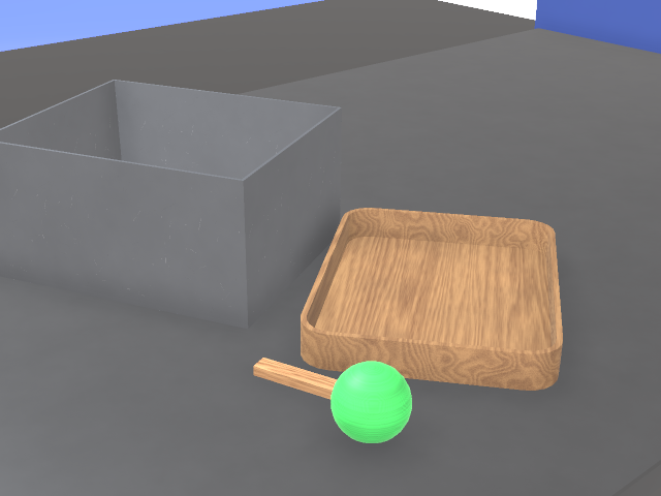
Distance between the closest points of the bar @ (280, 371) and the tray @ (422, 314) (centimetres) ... 2.2 cm
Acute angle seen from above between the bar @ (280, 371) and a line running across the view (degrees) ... 29 deg
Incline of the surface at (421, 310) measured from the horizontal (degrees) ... 0 deg
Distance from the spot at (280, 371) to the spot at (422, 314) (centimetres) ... 18.5 cm
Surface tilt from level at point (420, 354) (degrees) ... 90 deg
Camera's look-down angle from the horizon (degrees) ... 25 deg
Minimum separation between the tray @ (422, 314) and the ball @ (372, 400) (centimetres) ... 6.0 cm
